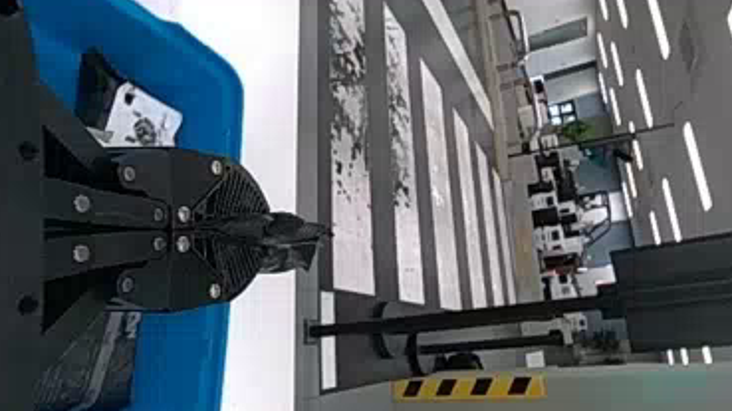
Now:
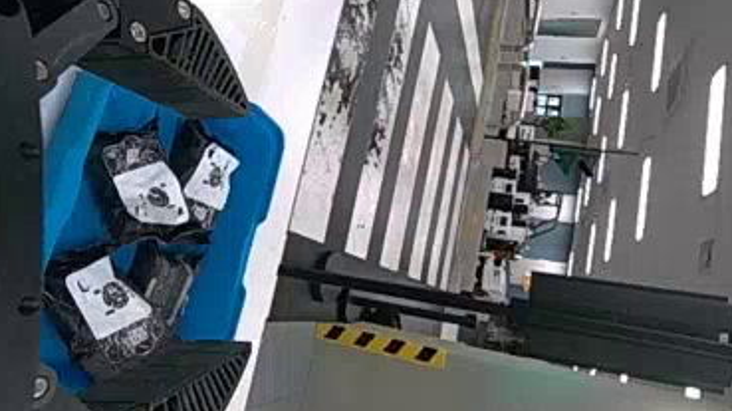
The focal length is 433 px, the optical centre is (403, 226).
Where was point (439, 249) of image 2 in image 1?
[498, 281]
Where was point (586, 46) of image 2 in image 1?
[580, 47]
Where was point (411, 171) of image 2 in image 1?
[446, 206]
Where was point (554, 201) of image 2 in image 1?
[600, 202]
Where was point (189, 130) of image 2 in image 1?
[91, 71]
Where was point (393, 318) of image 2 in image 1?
[471, 359]
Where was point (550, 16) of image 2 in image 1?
[535, 31]
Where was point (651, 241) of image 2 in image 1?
[723, 204]
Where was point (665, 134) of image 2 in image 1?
[695, 94]
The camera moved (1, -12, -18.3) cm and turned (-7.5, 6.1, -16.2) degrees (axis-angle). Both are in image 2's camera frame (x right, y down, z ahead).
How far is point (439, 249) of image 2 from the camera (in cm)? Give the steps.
In image 1: (498, 281)
Lens distortion: small
With the camera's turn undone = (498, 281) rotated by (7.5, -6.1, 16.2) degrees = (440, 242)
Parallax in y = 242 - 249 = -7 px, too small to triangulate
Depth ≈ 581.8 cm
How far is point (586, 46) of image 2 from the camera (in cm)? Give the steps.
In image 1: (580, 47)
Lens distortion: small
With the camera's turn undone = (580, 47) rotated by (7.5, -6.1, 16.2) degrees = (588, 39)
Parallax in y = 39 - 46 = -7 px, too small to triangulate
Depth ≈ 942.6 cm
